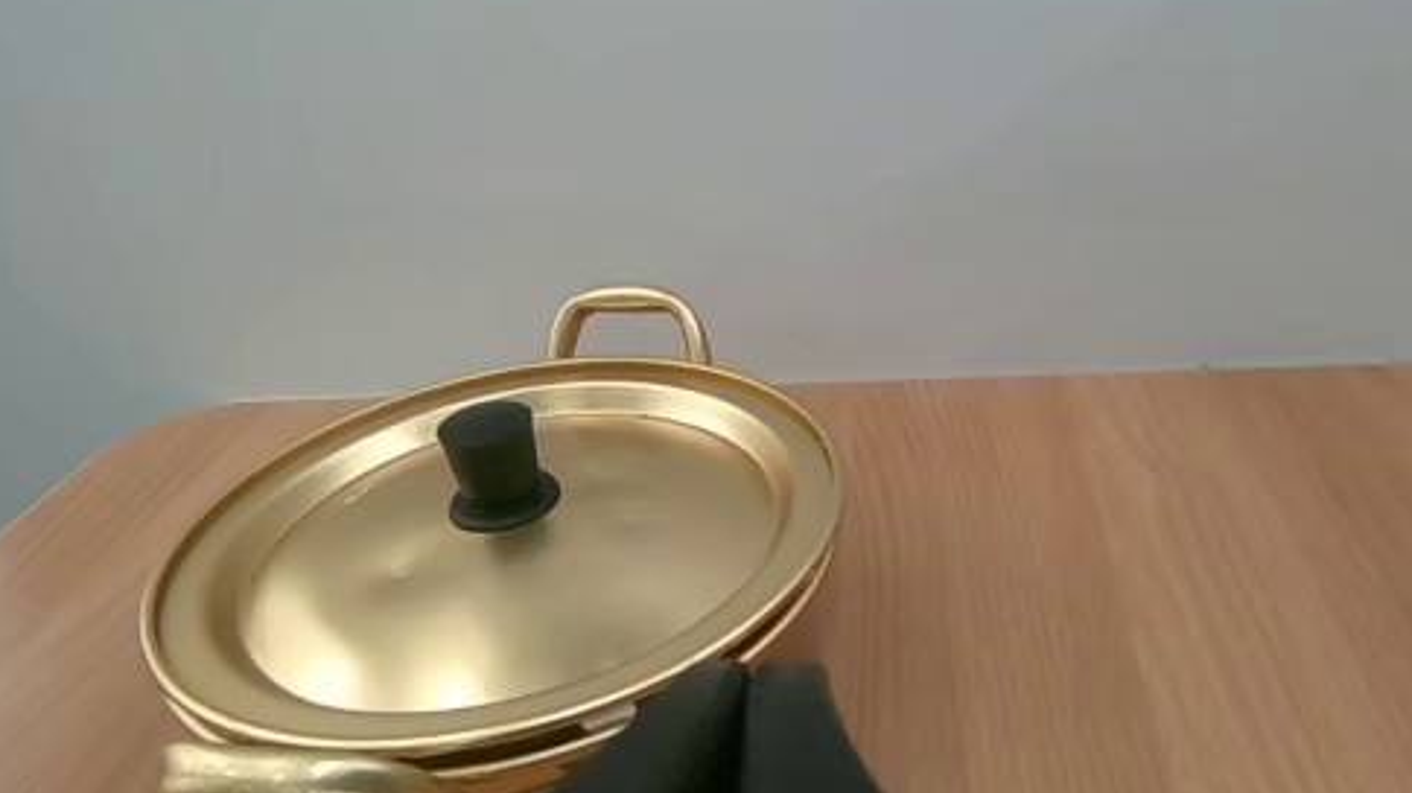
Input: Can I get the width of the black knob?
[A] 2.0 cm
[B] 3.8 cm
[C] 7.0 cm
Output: [A]
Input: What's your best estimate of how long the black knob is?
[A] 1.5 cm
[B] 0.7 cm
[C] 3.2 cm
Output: [C]
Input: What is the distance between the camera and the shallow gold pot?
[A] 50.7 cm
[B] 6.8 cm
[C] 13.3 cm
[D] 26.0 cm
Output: [D]
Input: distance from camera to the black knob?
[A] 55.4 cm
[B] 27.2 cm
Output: [B]
